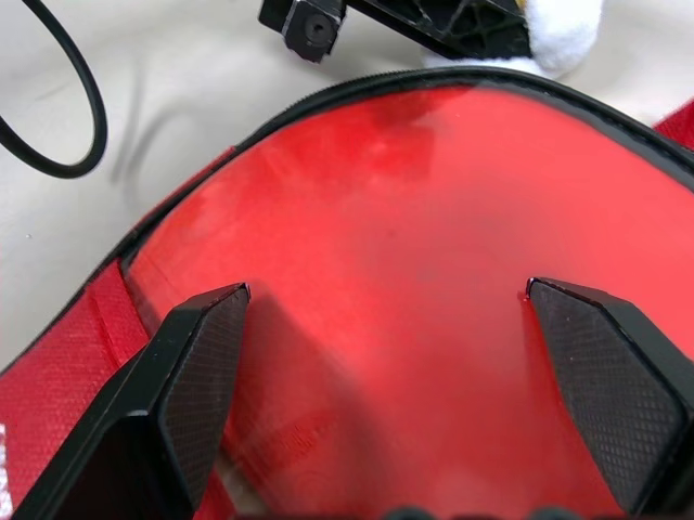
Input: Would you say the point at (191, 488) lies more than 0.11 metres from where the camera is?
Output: No
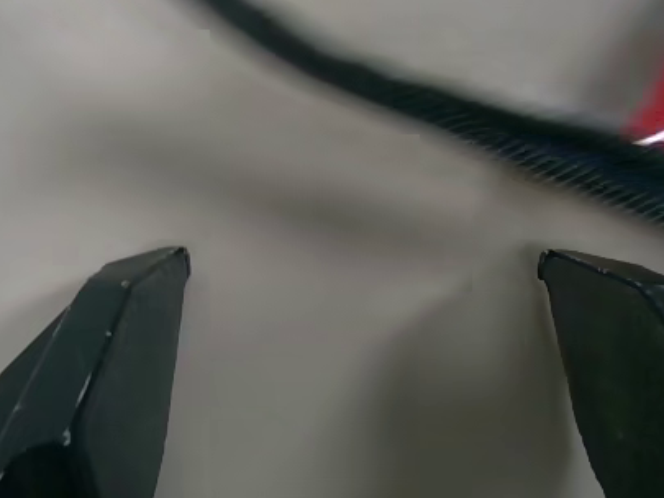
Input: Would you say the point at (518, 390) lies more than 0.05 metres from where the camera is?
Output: Yes
